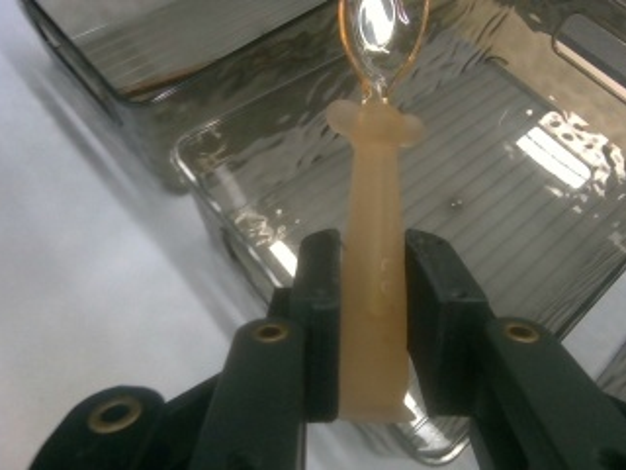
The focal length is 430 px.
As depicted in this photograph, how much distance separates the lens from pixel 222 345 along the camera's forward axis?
0.705 ft

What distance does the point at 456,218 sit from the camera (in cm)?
25.1

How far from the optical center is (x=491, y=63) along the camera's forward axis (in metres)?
0.314

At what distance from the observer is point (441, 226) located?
0.814ft

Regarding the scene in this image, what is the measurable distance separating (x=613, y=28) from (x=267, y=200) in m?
0.232

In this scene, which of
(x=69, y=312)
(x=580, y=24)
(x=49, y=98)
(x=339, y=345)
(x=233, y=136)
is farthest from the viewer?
(x=49, y=98)

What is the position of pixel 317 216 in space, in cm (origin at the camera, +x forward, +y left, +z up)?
(24.8, -0.3, 1.1)

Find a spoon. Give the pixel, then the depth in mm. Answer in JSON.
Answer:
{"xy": [380, 243], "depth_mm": 83}

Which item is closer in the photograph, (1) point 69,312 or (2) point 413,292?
(2) point 413,292

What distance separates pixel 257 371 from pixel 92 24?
326 millimetres

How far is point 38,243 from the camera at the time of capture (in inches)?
9.28

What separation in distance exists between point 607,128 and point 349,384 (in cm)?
29.7

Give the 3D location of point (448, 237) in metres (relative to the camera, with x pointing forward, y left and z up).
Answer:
(0.245, -0.080, -0.002)

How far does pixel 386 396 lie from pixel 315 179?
193 mm

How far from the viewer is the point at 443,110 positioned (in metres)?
0.289

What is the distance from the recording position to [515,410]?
5.5 centimetres

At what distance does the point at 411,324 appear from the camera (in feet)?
0.268

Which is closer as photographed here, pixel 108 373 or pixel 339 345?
pixel 339 345
